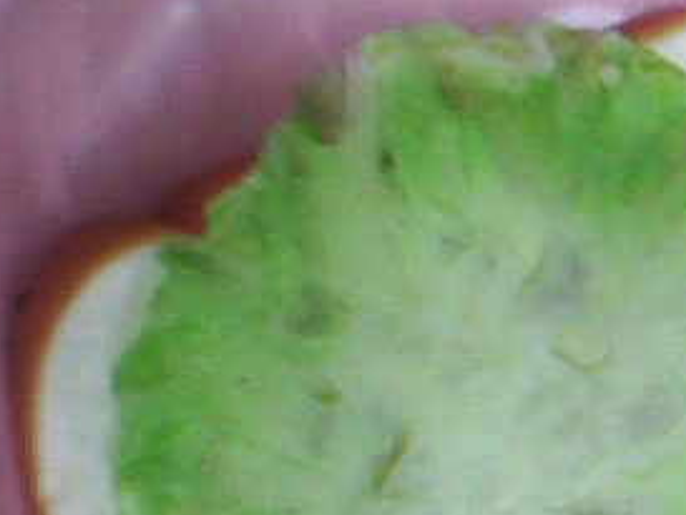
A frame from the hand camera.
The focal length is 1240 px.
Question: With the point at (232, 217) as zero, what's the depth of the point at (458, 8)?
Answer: 2.8 cm

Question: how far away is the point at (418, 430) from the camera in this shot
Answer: 17.7 cm

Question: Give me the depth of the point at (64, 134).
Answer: 17.9 cm

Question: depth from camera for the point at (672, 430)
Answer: 18.8 cm

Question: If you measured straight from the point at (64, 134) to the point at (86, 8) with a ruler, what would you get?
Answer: 1.8 cm

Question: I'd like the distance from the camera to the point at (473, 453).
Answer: 17.9 cm

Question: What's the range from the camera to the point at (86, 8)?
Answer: 17.2 cm

